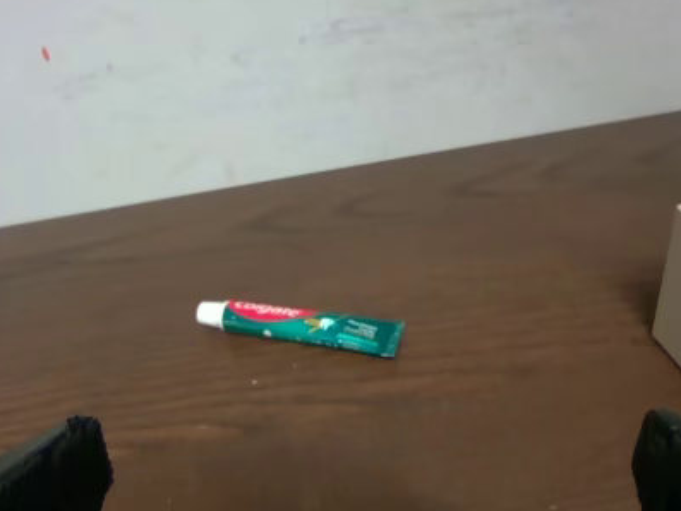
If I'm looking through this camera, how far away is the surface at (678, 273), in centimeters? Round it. Somewhere near 30 cm.
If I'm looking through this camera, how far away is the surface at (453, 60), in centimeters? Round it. Somewhere near 58 cm.
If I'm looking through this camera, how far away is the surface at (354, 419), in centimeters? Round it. Somewhere near 32 cm.
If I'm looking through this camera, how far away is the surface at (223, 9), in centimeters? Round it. Somewhere near 53 cm.
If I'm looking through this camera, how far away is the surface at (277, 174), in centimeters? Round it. Somewhere near 62 cm.
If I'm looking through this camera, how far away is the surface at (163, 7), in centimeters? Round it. Somewhere near 52 cm.
